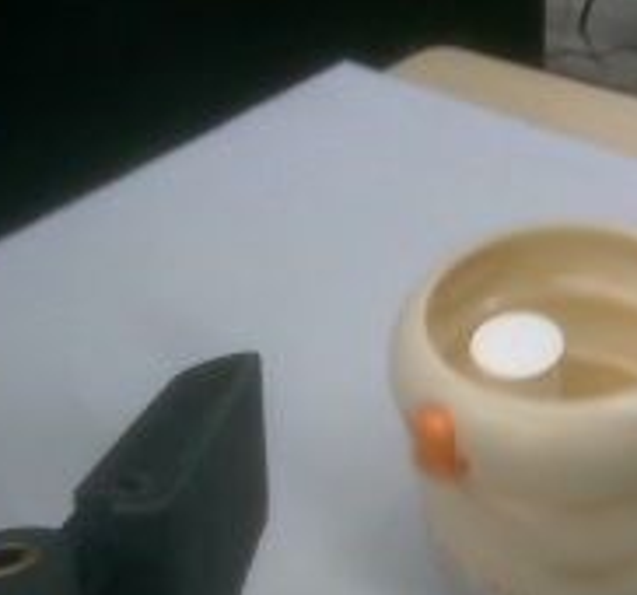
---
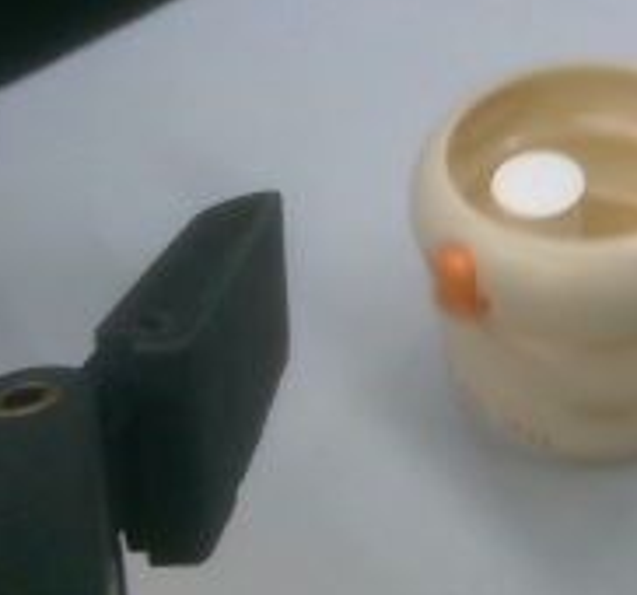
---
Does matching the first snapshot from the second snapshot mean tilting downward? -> no
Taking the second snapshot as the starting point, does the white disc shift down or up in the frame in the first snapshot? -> down
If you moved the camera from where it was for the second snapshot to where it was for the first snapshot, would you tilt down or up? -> up
